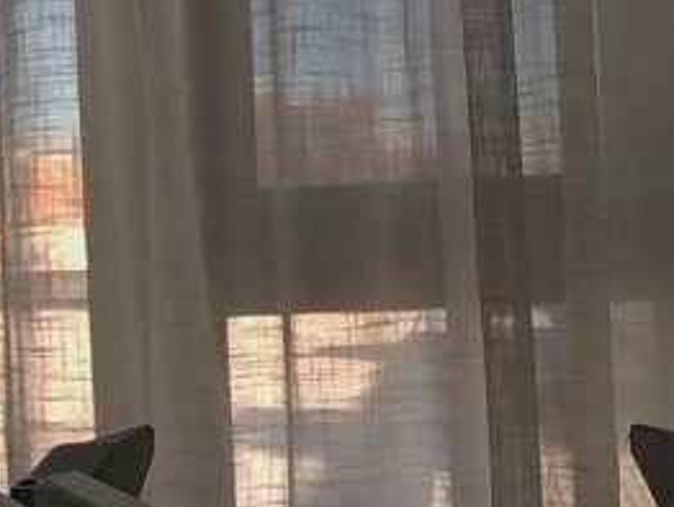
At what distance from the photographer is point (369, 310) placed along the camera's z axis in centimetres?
99.2

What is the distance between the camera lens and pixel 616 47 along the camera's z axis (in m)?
0.941

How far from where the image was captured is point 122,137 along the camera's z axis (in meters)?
1.013

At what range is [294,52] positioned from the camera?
1.025m

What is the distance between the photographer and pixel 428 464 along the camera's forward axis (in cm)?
96.9

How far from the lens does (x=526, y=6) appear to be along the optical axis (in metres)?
0.944

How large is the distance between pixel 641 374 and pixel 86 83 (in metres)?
0.658

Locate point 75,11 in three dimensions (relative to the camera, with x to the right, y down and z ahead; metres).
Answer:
(-0.292, -0.271, 1.019)

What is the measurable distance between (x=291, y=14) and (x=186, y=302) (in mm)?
340

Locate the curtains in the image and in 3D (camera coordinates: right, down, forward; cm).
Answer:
(291, 45), at (-5.0, -23.3, 102.4)

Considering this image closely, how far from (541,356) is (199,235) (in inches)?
15.33

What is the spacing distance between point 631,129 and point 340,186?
1.002 ft

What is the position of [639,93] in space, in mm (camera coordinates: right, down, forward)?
(305, -162, 939)

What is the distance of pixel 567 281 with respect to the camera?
95.4 cm

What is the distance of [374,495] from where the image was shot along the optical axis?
97.4cm
